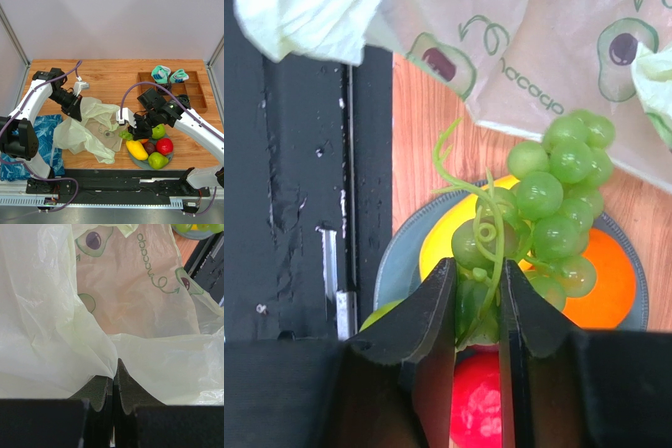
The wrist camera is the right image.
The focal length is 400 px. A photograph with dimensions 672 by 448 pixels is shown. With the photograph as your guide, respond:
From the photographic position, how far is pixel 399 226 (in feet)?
1.115

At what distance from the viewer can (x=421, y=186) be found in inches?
12.95

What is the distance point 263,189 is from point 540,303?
11.96 inches

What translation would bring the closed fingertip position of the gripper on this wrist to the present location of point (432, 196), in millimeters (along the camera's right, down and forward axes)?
(-22, -39, 181)

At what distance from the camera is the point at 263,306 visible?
1.198 ft

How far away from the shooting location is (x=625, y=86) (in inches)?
11.18

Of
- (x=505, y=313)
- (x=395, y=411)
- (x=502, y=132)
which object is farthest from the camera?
(x=502, y=132)

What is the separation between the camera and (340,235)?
0.346 meters

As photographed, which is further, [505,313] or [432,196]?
[432,196]

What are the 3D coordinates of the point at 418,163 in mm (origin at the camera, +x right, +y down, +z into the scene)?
(-23, -49, 325)

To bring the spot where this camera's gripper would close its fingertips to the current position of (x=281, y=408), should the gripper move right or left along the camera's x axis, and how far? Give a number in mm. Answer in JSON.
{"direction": "left", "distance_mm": 23}

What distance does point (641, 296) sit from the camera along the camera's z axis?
1.020 feet

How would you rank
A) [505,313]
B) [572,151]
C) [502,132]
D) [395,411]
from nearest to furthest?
1. [395,411]
2. [505,313]
3. [572,151]
4. [502,132]

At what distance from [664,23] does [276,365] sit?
0.330 meters

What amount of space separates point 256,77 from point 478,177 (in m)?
0.190

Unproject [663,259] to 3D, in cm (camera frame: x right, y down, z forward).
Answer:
(17.7, 2.9, 31.7)

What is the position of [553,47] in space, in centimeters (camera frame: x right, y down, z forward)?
(7.7, -12.7, 28.3)

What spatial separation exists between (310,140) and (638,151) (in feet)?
0.829

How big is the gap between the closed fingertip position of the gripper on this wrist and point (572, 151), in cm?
6.1

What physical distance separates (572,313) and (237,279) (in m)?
0.286

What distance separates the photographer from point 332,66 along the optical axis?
31.6cm

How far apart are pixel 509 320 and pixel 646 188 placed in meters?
0.265

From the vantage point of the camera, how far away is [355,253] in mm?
354

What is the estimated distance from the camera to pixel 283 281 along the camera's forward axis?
359mm

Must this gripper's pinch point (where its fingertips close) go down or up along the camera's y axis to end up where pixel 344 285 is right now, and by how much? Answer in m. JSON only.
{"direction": "down", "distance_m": 0.037}

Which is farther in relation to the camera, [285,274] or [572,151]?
[285,274]

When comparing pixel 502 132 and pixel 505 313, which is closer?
pixel 505 313
